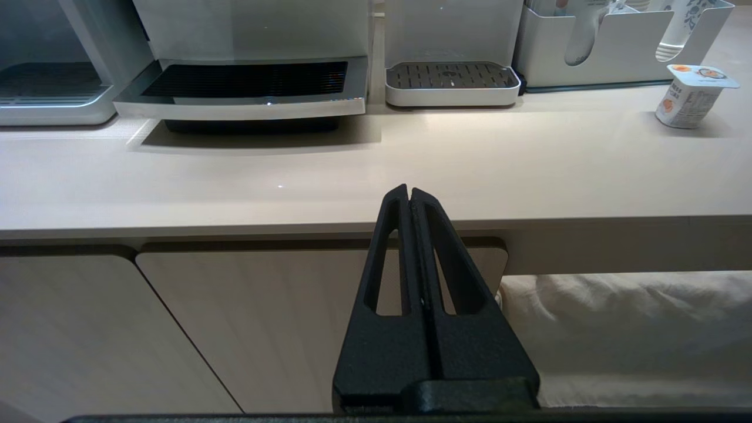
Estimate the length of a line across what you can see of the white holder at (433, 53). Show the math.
Physical span ≈ 18.9 cm
Opposite edges: (385, 53), (513, 53)
Span in pixels = 513 - 385 = 128 px
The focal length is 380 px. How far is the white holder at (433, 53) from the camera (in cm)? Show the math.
Depth = focal length · physical span / span in pixels = 380 · 18.9 / 128 = 56.1 cm
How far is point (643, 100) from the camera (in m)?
0.552
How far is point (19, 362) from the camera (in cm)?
55.8
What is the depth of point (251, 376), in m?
0.609
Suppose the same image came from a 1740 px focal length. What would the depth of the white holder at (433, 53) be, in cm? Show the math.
Depth = focal length · physical span / span in pixels = 1740 · 18.9 / 128 = 256.9 cm
